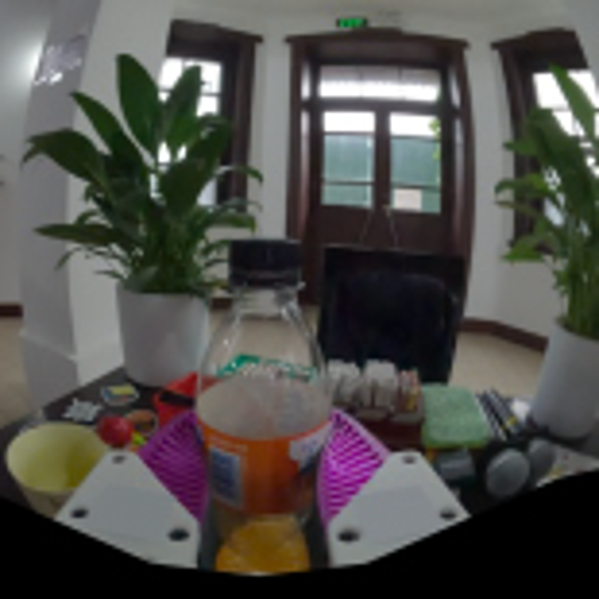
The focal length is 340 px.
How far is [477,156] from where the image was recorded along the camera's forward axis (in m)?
2.70

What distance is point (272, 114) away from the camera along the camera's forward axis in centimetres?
313.5

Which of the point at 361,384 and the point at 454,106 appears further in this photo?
the point at 454,106

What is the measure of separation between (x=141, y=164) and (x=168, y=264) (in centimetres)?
16.2

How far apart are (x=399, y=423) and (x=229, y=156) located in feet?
11.46

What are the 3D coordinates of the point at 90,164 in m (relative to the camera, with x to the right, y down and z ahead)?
(-0.258, -0.166, 0.338)

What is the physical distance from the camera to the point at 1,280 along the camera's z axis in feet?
7.29

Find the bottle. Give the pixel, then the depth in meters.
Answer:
[260, 427], 0.098 meters

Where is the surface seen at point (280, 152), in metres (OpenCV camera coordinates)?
(-0.174, -1.490, 3.213)

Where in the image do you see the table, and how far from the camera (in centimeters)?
(1, 438), 26.7 centimeters

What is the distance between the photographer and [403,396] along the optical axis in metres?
0.40

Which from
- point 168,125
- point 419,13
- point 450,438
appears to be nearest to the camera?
point 450,438

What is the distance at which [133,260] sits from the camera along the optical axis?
0.50 metres

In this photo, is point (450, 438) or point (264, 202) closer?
point (450, 438)

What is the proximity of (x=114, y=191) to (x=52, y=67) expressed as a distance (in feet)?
3.83

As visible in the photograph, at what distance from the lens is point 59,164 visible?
0.32 m

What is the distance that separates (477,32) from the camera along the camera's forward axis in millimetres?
2276

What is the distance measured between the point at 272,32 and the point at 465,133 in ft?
7.73

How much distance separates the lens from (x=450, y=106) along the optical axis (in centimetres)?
297.1
